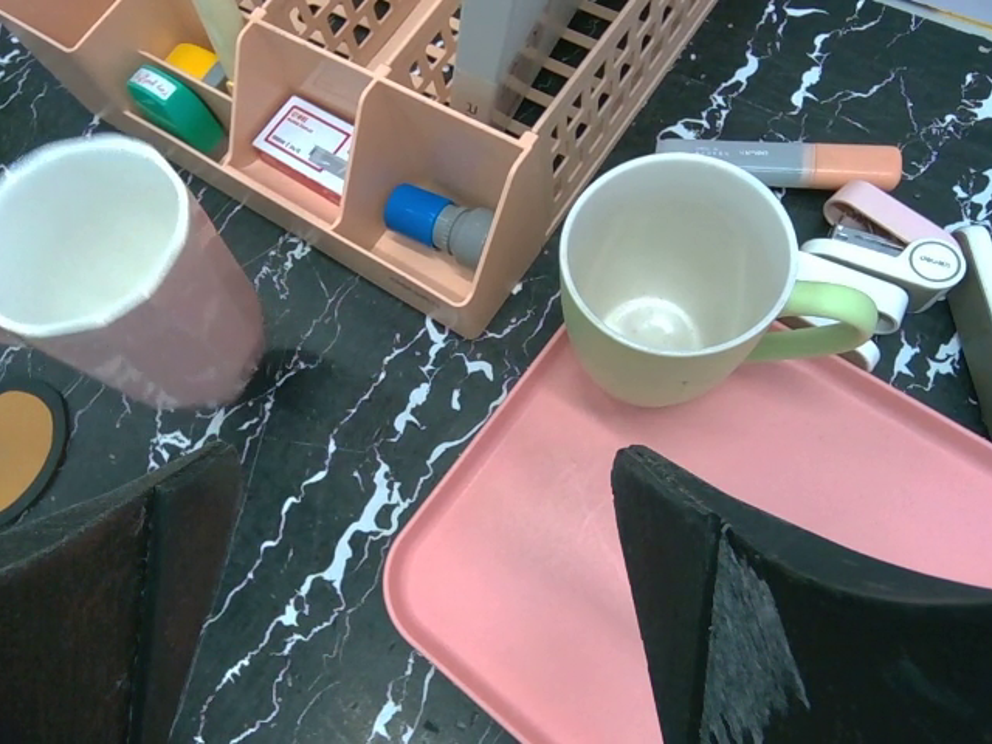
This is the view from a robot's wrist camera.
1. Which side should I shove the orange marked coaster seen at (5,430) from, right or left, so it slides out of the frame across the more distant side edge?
left
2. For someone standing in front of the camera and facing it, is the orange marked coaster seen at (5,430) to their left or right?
right
